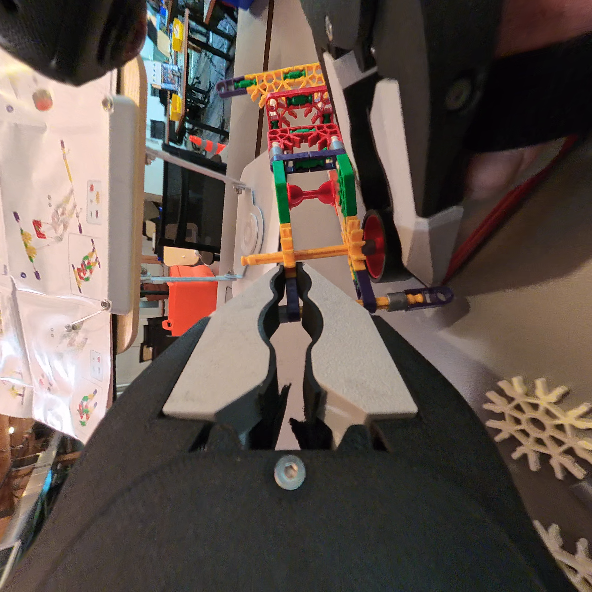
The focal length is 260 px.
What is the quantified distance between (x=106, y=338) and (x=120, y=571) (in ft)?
1.046

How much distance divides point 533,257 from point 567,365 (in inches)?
1.81

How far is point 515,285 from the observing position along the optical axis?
12.0 centimetres

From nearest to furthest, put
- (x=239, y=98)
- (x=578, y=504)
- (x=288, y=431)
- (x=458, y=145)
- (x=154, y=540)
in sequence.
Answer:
(x=154, y=540) → (x=458, y=145) → (x=578, y=504) → (x=288, y=431) → (x=239, y=98)

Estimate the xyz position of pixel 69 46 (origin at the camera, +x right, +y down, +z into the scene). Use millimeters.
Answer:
(-55, -60, 61)

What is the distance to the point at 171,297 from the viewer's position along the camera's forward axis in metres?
1.765

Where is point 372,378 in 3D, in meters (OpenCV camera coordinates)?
(0.021, 0.023, 0.072)

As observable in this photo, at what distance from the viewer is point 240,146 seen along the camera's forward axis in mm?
451

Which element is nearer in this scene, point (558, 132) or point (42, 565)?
point (42, 565)

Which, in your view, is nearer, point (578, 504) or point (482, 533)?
point (482, 533)

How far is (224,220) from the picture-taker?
529 millimetres

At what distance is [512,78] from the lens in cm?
6.3

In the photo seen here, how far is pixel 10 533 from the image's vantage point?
3.961 m

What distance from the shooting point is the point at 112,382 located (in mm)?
305

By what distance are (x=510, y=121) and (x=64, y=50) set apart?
0.114m

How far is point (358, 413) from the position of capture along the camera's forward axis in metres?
0.064

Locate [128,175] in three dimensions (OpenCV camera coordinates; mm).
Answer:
(-167, -119, 251)

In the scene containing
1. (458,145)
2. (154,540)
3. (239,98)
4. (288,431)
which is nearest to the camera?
(154,540)

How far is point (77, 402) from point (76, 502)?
380 mm

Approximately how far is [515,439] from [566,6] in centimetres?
14.8

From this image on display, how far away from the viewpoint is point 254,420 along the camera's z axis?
0.072 meters

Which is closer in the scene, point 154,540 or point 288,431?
point 154,540

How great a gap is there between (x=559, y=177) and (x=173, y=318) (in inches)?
69.51
